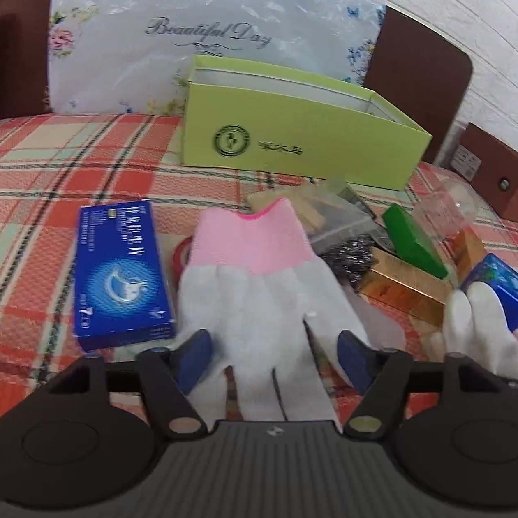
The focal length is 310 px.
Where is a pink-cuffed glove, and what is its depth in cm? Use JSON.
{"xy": [254, 279], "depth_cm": 16.7}
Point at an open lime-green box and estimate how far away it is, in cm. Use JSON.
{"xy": [300, 132], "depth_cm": 28.2}
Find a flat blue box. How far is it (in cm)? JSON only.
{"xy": [123, 271], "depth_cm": 16.1}
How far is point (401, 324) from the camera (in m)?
0.213
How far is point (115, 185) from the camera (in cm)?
24.2
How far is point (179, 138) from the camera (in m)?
0.326
